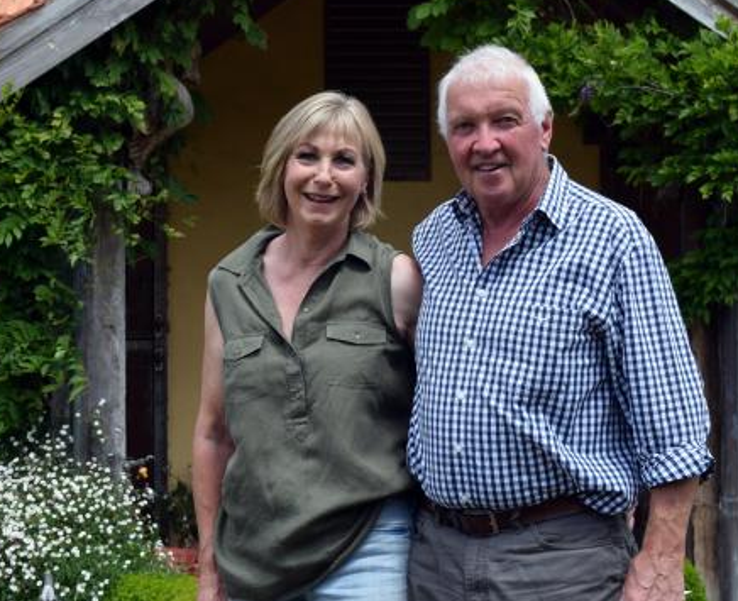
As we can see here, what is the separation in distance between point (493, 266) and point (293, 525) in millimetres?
680

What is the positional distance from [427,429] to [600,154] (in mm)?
5558

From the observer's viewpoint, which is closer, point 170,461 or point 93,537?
point 93,537

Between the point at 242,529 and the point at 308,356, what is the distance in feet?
1.31

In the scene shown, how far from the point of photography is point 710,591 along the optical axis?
6416 mm

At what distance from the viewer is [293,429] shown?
9.79 ft

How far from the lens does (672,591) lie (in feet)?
9.31

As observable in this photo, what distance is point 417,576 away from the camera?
2.96m

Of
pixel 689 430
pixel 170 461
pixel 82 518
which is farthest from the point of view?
pixel 170 461

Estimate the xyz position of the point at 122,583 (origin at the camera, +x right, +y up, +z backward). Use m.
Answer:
(-1.04, -1.19, -6.00)

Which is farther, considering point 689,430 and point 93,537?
point 93,537

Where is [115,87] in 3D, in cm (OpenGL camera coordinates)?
(-111, 94, -617)

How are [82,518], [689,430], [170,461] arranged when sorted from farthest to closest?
[170,461], [82,518], [689,430]

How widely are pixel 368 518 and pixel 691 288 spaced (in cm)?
363

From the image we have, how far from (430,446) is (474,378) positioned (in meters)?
0.17

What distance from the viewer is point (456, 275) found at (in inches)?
118

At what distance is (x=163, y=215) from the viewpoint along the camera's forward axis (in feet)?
26.3

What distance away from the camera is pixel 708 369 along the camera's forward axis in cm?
652

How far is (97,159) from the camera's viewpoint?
626 centimetres

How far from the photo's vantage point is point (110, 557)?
615 centimetres

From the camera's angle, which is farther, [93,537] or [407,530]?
[93,537]

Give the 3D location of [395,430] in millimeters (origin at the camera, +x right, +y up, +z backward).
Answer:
(56, -280, -3040)

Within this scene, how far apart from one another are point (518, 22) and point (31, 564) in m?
3.14
